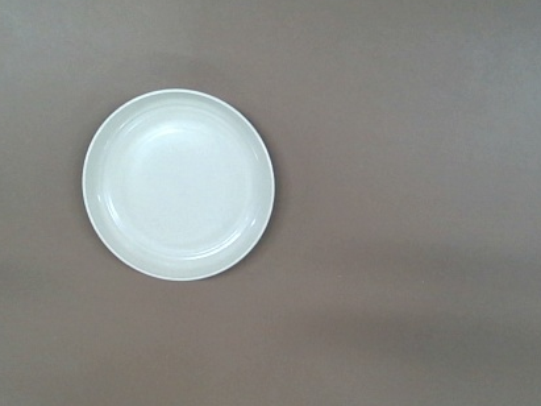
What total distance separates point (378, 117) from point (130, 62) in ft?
0.86

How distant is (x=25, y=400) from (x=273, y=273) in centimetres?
34.0

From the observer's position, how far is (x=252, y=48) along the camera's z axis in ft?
1.74

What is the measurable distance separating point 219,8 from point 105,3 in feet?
0.38

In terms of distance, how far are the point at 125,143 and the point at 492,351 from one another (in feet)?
1.56

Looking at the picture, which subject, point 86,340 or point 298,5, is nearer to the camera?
point 298,5

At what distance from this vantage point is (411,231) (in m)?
0.56

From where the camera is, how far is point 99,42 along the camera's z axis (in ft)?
1.72

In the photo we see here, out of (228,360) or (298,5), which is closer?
(298,5)

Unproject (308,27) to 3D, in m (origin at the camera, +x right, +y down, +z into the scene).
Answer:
(0.038, -0.176, 0.529)

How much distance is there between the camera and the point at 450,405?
1.961ft

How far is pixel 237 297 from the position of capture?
571 millimetres

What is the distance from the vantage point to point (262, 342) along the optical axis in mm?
580

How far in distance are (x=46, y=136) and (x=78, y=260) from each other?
0.457 feet

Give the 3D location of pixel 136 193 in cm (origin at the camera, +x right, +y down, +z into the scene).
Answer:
(-14.5, -1.0, 54.4)

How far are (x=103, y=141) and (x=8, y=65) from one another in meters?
0.13

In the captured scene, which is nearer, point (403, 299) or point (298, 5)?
point (298, 5)

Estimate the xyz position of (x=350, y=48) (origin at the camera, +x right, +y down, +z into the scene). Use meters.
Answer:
(0.081, -0.156, 0.533)

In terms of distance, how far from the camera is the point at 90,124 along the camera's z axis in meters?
0.54

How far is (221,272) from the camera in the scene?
56.6 centimetres

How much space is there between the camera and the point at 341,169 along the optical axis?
1.813 feet
